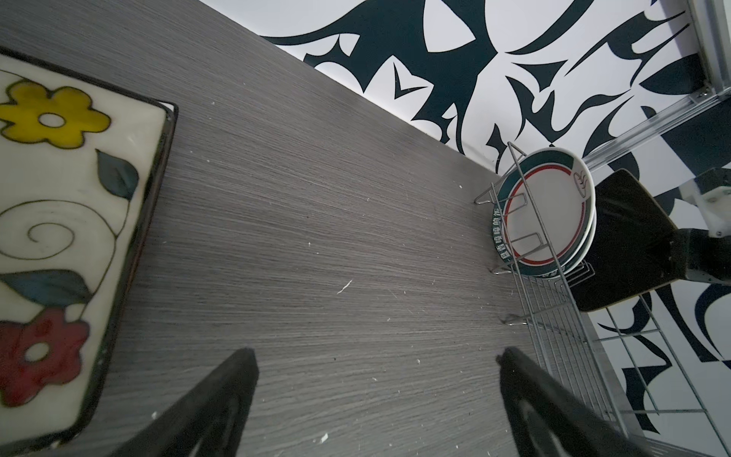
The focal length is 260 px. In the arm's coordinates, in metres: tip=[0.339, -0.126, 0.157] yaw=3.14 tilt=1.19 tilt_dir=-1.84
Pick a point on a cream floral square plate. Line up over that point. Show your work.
Cream floral square plate: at (85, 135)
Where the gripper would land: (263, 396)
Error right in the picture ≈ -0.164 m
Error up in the picture ≈ 0.137 m
Picture right, in the arm's axes = (cos(yaw), sin(yaw)) = (cos(3.14), sin(3.14)) = (-1.000, 0.002)
Picture up, in the arm's axes = (-sin(yaw), cos(yaw)) = (-0.002, -1.000)
Move = error right * picture right + error up * picture up = -0.164 * (-1.000, 0.002) + 0.137 * (-0.002, -1.000) = (0.164, -0.137) m
Target = tip + move = (0.339, -0.126) + (0.164, -0.137) = (0.503, -0.263) m
Length of the move = sqrt(0.164^2 + (-0.137)^2) = 0.214 m
Already lined up (within 0.02 m)? 0.214 >= 0.02, so no
